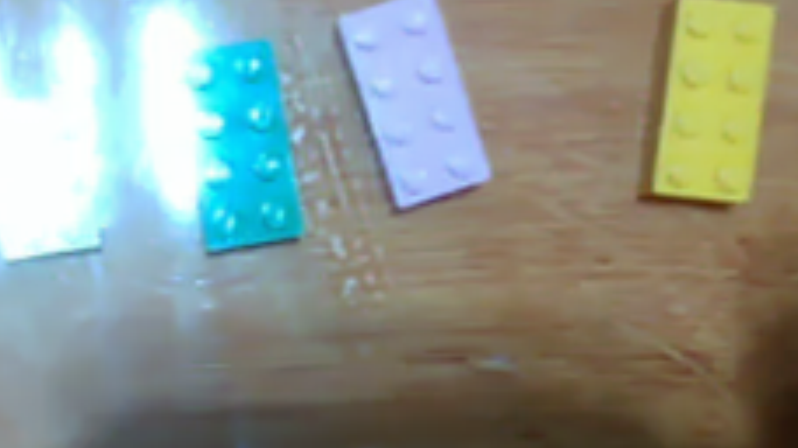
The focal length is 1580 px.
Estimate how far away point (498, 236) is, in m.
0.267
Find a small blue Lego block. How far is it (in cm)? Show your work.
Location: (250, 187)
Endpoints: (223, 46), (256, 243)
Size in the image = sqrt((256 - 223)**2 + (243 - 46)**2) = 200 px
Actual size ~ 3.2 cm
Distance from the camera = focal length * actual size / size in the image = 1580 * 3.2 / 200 = 25.3 cm
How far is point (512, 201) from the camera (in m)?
0.266
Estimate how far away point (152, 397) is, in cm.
26.4
